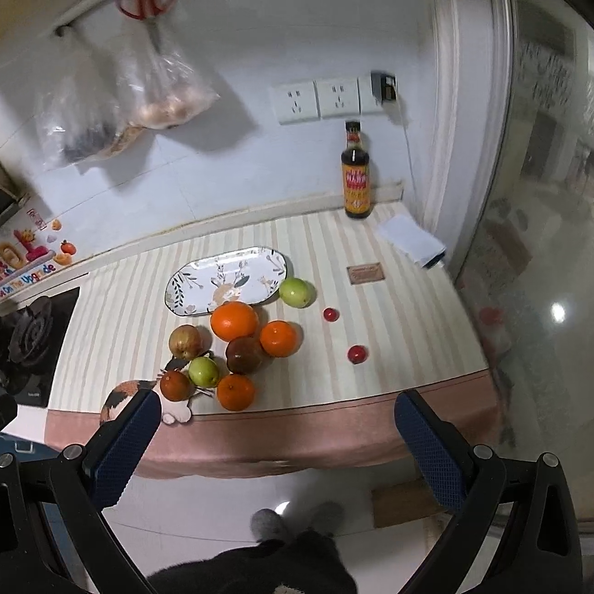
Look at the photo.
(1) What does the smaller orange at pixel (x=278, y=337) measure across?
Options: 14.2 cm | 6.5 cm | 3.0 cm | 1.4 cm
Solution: 6.5 cm
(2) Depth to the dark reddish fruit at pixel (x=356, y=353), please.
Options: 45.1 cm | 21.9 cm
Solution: 45.1 cm
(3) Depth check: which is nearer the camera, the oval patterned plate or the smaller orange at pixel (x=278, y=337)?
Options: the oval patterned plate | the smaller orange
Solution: the smaller orange
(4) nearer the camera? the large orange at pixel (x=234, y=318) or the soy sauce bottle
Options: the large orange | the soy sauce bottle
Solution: the large orange
